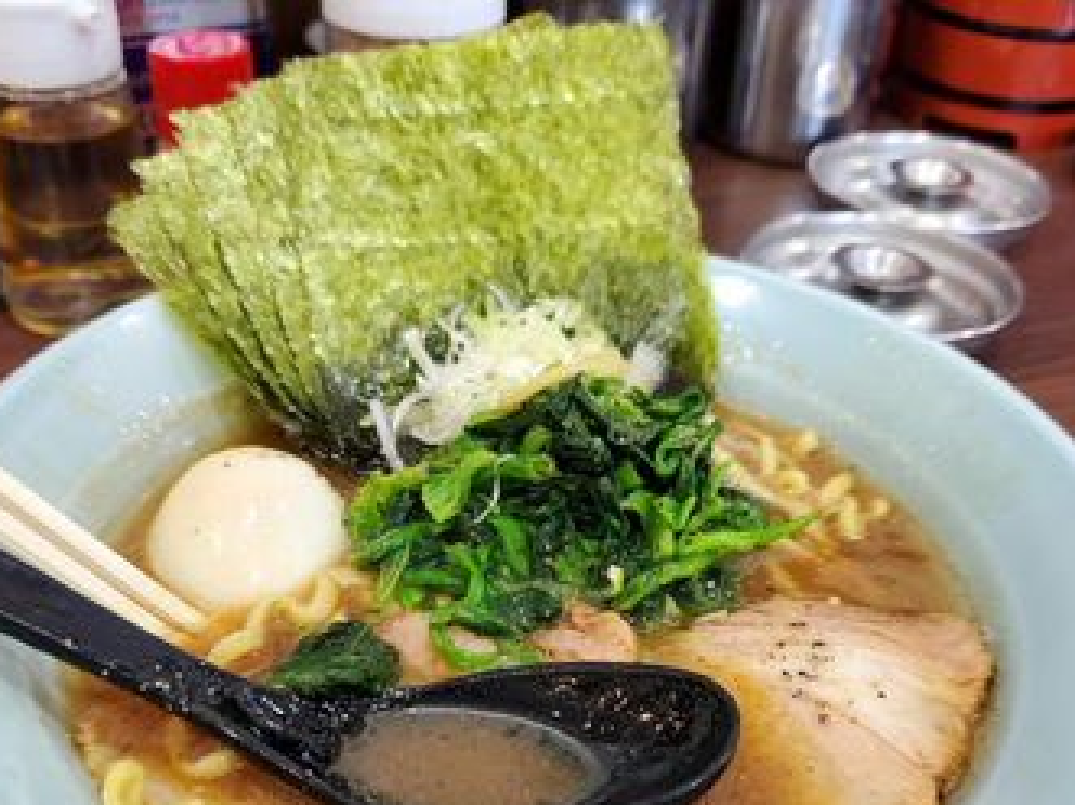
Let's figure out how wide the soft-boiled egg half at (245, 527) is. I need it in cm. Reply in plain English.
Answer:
Edge to edge, the soft-boiled egg half at (245, 527) spans 4.0 centimetres.
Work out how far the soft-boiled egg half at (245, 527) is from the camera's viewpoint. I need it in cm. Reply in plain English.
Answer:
Looking through the camera, the soft-boiled egg half at (245, 527) is about 28.9 centimetres away.
